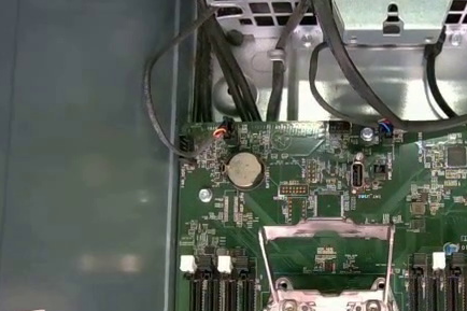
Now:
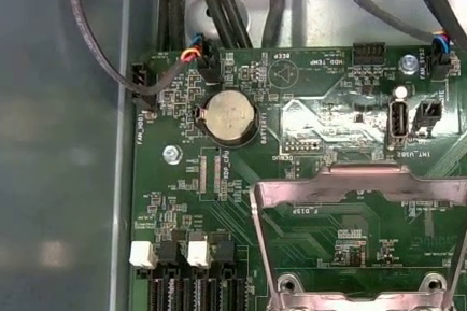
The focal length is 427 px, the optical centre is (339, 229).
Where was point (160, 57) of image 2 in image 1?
[197, 126]
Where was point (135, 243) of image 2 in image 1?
[183, 257]
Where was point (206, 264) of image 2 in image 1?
[229, 271]
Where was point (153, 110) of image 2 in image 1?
[192, 164]
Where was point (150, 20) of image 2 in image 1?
[188, 98]
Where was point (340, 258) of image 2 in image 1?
[318, 267]
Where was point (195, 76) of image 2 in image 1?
[220, 141]
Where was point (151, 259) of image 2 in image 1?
[193, 267]
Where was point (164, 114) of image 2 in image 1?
[199, 167]
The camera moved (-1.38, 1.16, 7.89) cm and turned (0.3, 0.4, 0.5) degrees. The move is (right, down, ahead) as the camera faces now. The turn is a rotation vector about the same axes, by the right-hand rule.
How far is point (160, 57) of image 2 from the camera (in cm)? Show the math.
Match in image 1: (197, 126)
Lens distortion: small
With the camera's turn undone = (197, 126) rotated by (-0.3, -0.4, -0.5) degrees = (193, 129)
Shift in y = 129 − 57 = 72 px
Pixels from centre = 129 − 229 = -100 px
Depth = (focal length × move down − pixels from centre × move ahead) ÷ shift = (427 × 1.16 − (-100) × 7.89) ÷ 72 = (495.32 − (-789)) ÷ 72 = 1284.32 ÷ 72 = 17.8 cm
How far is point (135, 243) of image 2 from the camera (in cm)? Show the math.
Match in image 1: (183, 257)
Lens distortion: small
With the camera's turn undone = (183, 257) rotated by (-0.3, -0.4, -0.5) degrees = (180, 261)
Shift in x = 180 − 135 = 45 px
Pixels from centre = 180 − 339 = -159 px
Depth = (focal length × move right − pixels from centre × move ahead) ÷ shift = (427 × (-1.38) − (-159) × 7.89) ÷ 45 = (-589.26 − (-1254.51)) ÷ 45 = 665.25 ÷ 45 = 14.8 cm
